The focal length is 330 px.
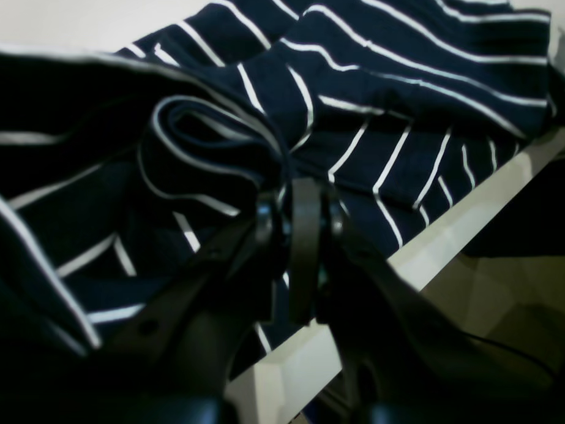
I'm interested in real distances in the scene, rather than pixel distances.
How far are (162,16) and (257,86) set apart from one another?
60 mm

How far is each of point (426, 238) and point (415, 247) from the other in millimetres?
12

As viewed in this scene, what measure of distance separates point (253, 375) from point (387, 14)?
0.749 feet

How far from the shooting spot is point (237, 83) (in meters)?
0.174

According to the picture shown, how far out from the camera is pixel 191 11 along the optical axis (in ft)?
0.597

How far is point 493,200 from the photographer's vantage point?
24.4 centimetres

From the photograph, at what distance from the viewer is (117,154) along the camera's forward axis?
15.7 centimetres

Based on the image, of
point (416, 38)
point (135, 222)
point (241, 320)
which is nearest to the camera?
point (241, 320)

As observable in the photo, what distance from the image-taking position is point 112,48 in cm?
16.6

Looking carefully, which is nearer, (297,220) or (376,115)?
(297,220)

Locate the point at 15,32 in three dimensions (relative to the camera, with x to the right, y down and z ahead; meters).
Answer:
(-0.118, -0.080, 0.153)

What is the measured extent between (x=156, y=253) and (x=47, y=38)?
0.362 feet

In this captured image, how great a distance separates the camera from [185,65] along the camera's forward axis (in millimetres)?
173

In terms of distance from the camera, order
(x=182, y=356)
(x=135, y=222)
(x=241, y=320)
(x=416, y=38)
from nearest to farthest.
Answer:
(x=182, y=356)
(x=241, y=320)
(x=135, y=222)
(x=416, y=38)

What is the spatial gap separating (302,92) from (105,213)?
0.372ft

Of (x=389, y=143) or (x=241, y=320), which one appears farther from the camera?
(x=389, y=143)

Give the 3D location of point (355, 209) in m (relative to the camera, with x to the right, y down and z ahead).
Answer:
(0.043, -0.001, 0.194)

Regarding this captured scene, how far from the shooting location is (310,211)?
0.095 meters

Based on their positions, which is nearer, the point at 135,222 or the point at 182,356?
the point at 182,356

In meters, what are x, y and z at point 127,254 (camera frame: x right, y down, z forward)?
(-0.068, 0.019, 0.150)

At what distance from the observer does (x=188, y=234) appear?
0.157m

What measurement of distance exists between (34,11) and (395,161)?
0.198 metres

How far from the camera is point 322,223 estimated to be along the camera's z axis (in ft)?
0.313
